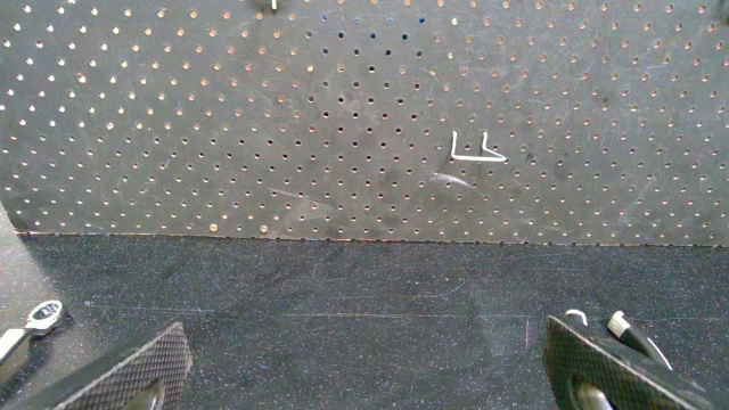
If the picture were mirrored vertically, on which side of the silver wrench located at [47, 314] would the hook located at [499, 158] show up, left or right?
right
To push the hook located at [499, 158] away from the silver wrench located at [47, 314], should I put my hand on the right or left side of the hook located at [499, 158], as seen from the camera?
left
